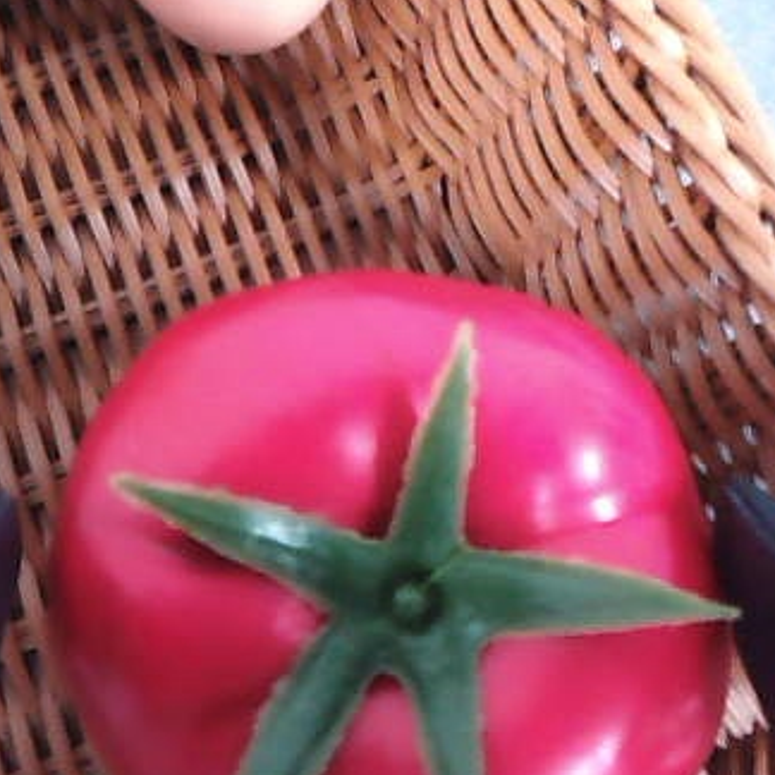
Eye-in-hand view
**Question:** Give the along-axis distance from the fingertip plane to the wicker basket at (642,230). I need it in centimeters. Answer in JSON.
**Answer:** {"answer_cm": 4.0}

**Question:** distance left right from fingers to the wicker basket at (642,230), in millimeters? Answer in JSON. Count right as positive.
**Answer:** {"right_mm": 37}

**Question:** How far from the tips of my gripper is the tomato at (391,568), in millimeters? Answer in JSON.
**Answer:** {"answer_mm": 12}

